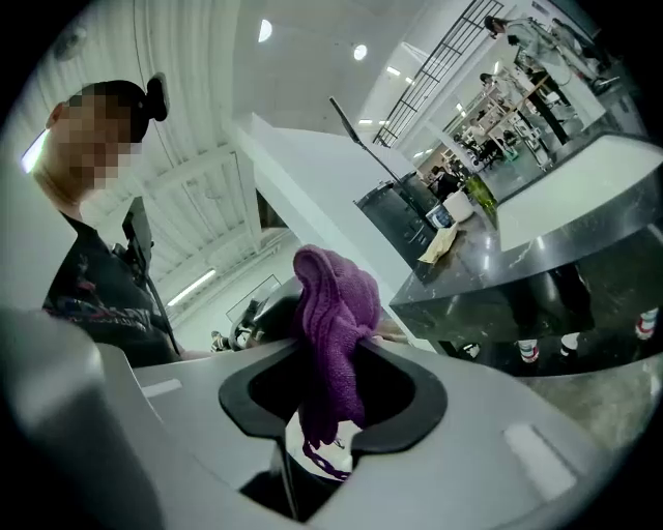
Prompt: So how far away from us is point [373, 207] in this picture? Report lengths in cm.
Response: roughly 128.2 cm

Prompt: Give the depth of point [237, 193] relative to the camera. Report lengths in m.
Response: roughly 2.028 m

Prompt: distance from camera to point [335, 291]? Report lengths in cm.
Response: roughly 9.9 cm

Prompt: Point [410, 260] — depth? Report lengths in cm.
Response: roughly 120.0 cm

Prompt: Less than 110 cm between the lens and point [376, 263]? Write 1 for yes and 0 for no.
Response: 1

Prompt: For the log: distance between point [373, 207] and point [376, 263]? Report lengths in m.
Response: roughly 0.623 m

